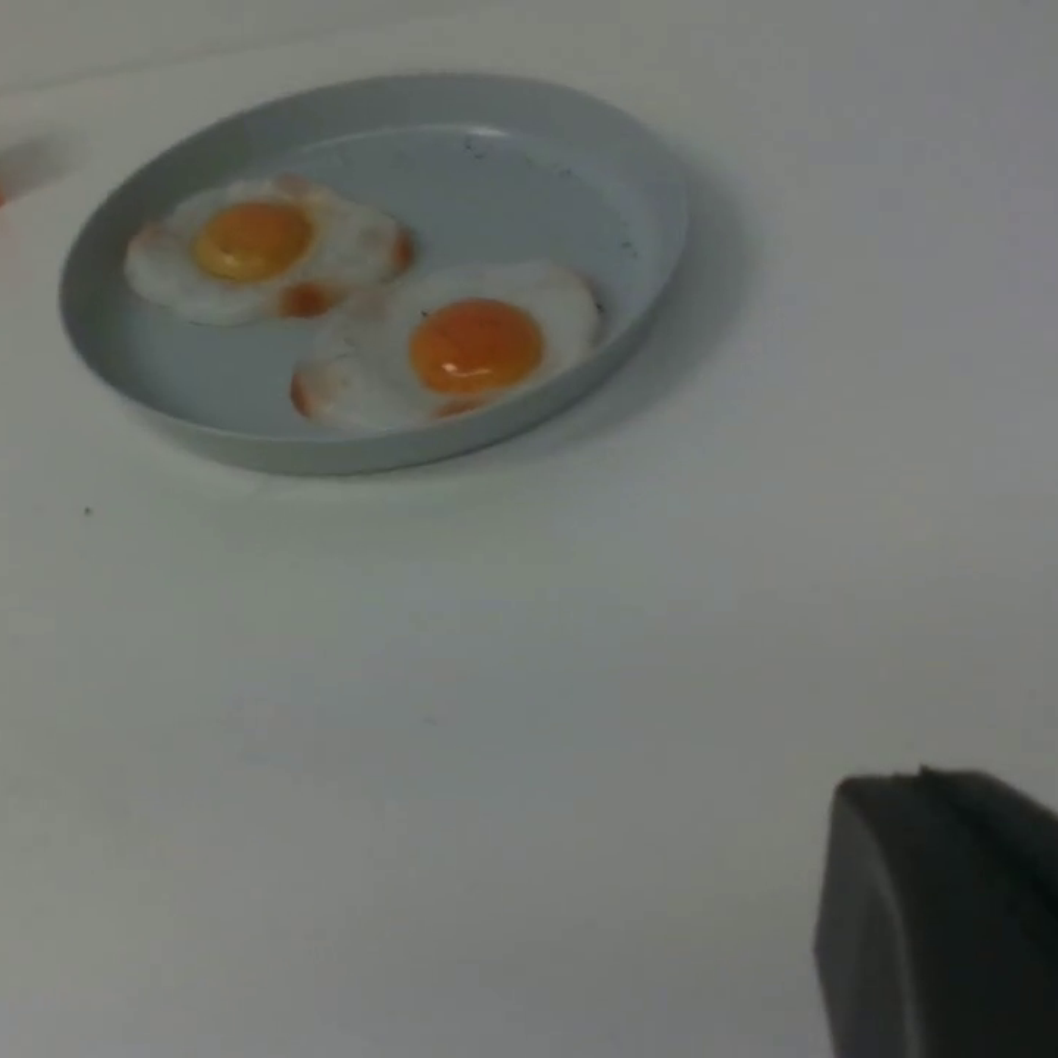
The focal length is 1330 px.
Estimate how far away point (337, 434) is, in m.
0.357
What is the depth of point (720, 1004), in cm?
23.9
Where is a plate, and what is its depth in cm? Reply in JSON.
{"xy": [515, 171], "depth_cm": 43.4}
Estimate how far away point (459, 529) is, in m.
0.332
